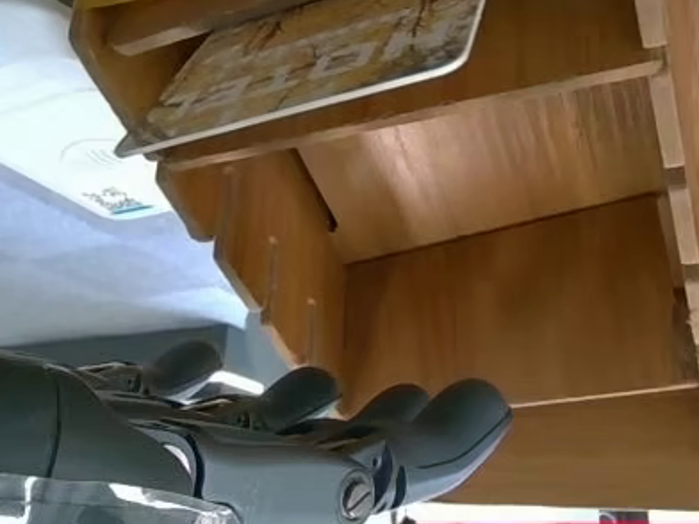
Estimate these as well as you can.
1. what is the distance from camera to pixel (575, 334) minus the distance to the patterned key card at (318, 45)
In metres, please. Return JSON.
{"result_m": 0.091}
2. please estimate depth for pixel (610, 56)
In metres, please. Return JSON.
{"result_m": 0.136}
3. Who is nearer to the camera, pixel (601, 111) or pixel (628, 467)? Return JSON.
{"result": "pixel (601, 111)"}
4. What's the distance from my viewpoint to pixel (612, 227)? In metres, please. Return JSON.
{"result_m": 0.216}
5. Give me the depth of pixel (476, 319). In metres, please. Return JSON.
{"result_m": 0.226}
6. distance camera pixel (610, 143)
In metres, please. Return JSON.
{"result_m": 0.203}
